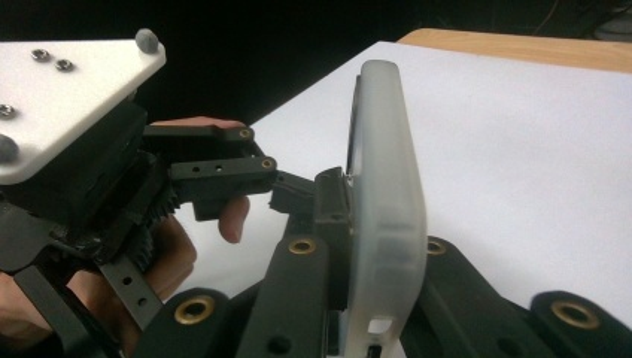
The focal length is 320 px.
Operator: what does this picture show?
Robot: it shows black mechanical grippers around a slim upright object with a cloudy, see-through shell, above a white surface.
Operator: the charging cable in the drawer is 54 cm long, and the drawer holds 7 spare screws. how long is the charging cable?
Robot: the charging cable is 54 cm long.
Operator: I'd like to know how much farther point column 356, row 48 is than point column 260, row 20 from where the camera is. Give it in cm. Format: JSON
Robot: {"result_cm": 31.1}
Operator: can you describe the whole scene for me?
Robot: a slim object in a frosted, translucent cover stands upright between black gripper parts with brass-coloured joints. on the left, someone's hand is behind another black mechanism topped with a white plate with screws in it. there's a white sheet underneath, a strip of light wood at the back, and a dark background.
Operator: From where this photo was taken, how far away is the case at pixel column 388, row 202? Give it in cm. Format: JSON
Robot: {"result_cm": 6.3}
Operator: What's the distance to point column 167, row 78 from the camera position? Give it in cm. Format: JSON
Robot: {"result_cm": 91.4}
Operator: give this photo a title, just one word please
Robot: gripping
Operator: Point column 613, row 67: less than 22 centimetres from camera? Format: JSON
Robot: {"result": false}
